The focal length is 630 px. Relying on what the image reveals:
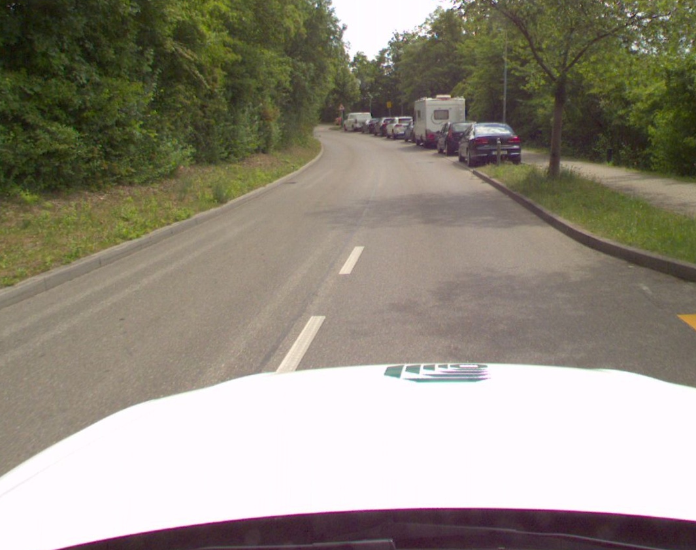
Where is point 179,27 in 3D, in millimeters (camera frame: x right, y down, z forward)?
(-3634, -5233, 13441)

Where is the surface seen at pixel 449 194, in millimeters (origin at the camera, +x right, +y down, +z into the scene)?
(2272, -1720, 13796)

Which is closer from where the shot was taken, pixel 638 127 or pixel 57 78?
pixel 57 78

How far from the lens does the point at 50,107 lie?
10056 millimetres

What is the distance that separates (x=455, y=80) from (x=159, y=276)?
52700 mm

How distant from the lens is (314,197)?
45.9 feet

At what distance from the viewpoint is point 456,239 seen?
27.6 feet

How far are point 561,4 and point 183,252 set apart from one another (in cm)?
746

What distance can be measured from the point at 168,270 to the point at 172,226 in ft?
8.31

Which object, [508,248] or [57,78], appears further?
[57,78]

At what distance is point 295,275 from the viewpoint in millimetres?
7061

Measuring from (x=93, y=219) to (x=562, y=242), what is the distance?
6.41 meters

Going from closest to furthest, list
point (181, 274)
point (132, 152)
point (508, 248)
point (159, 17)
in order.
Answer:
point (181, 274) < point (508, 248) < point (159, 17) < point (132, 152)

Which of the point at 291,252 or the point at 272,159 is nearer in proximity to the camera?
the point at 291,252

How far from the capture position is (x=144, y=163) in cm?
1347

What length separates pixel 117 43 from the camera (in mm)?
11485

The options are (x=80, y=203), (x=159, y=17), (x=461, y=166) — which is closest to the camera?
(x=80, y=203)

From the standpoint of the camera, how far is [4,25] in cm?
912

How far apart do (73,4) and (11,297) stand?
5077 millimetres

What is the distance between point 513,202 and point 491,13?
163 inches

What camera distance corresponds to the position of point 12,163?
31.4 feet

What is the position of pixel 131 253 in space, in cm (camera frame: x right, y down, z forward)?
(-259, -32, 830)

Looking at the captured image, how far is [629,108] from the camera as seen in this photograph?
19898mm
